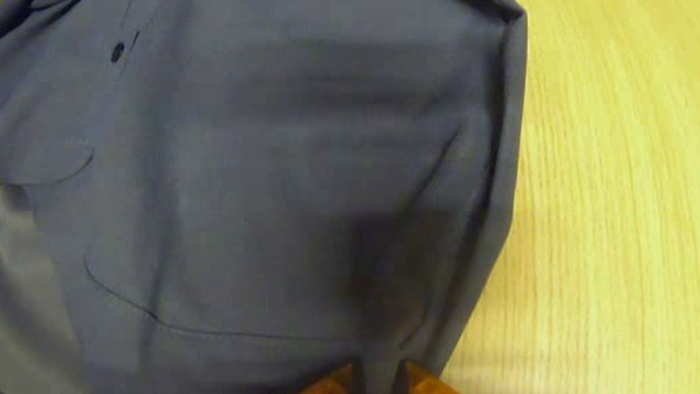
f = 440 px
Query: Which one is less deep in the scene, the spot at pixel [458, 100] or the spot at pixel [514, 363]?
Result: The spot at pixel [514, 363].
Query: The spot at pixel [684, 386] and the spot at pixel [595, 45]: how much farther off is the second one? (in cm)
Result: Approximately 8 centimetres.
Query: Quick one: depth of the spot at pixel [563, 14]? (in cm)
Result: Approximately 22 centimetres.
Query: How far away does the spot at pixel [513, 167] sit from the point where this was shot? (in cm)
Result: Approximately 17 centimetres.
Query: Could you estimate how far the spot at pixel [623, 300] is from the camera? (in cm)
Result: Approximately 14 centimetres.
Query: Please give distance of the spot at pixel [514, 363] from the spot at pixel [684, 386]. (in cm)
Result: Approximately 8 centimetres.
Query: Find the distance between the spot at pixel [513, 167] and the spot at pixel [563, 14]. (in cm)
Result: Approximately 14 centimetres.
